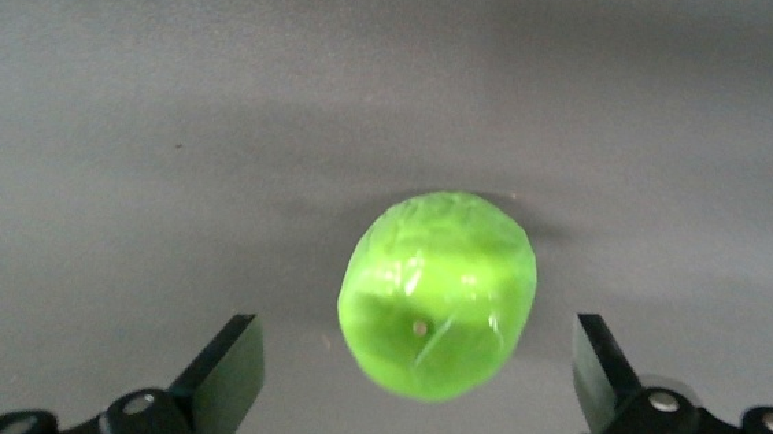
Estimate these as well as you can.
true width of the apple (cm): 6.6
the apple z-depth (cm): 16.6
